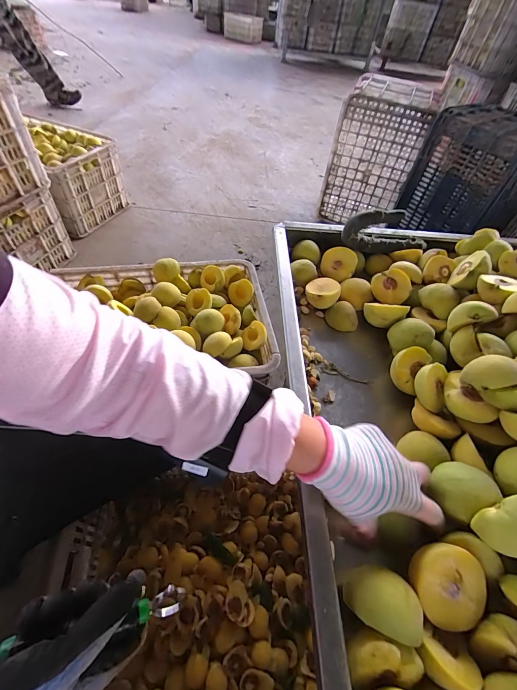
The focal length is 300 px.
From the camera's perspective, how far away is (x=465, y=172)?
39.77 inches

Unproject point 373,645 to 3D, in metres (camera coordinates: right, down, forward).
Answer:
(0.088, 0.230, 0.233)

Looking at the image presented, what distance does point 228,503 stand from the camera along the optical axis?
554mm

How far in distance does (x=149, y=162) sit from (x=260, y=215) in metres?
0.763

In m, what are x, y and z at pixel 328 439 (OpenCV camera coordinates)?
(0.061, 0.082, 0.265)

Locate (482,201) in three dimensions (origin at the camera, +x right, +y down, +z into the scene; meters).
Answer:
(0.767, -0.490, 1.038)

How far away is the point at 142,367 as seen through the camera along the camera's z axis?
232mm

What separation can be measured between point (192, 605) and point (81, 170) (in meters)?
1.373

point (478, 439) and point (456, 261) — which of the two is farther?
point (456, 261)

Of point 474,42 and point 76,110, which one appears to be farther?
point 76,110

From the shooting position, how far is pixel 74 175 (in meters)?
1.131

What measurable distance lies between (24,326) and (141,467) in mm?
330

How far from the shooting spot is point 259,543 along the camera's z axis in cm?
51.4

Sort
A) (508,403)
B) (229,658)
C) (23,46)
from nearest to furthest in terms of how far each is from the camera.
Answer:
(508,403), (229,658), (23,46)

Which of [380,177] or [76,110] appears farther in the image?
[76,110]

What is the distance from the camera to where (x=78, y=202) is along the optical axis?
1182mm

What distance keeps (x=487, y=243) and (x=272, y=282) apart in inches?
28.63

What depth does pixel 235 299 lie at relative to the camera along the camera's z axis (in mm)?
751

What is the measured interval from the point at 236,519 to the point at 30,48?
2.833 m

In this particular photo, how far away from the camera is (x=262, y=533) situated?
1.701ft

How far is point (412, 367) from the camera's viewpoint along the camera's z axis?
16.71 inches

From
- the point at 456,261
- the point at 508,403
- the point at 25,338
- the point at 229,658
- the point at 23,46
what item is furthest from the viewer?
the point at 23,46

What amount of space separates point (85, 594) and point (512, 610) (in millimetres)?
370
